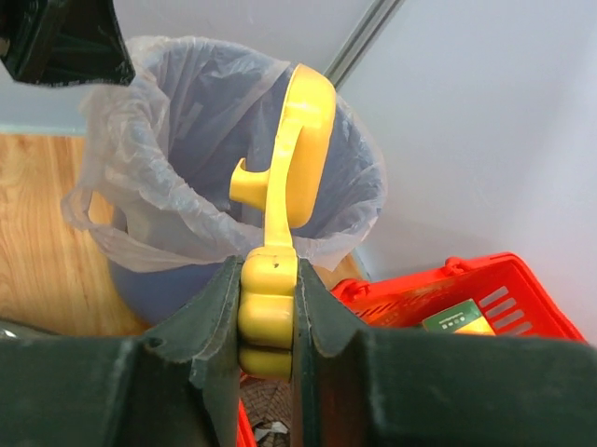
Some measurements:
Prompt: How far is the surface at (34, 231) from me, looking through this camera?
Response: 465mm

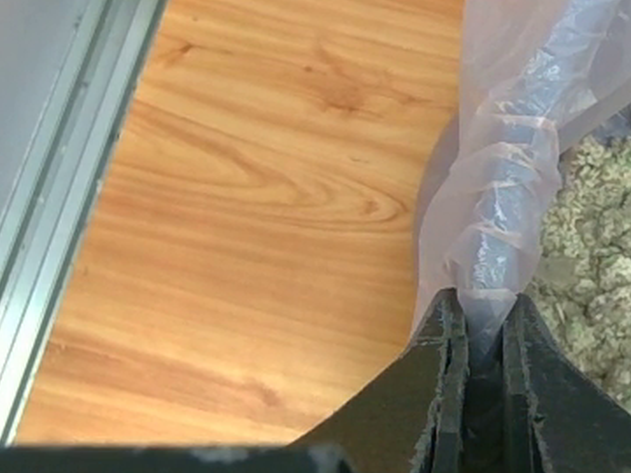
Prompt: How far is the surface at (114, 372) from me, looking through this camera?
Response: 419mm

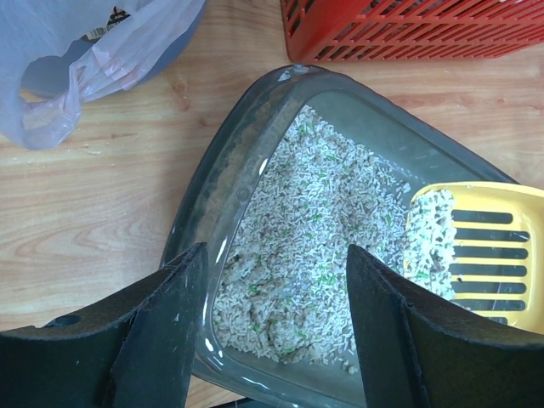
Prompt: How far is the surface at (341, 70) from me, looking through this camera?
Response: 372mm

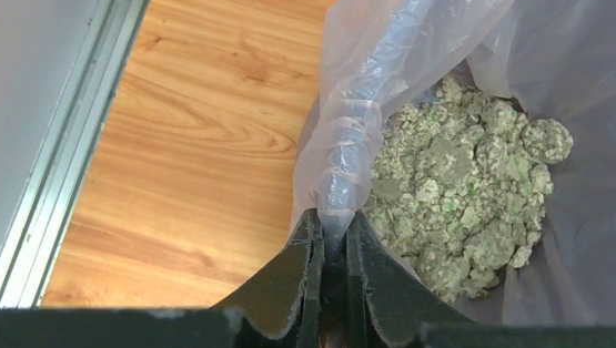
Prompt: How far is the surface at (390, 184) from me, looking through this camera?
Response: 381mm

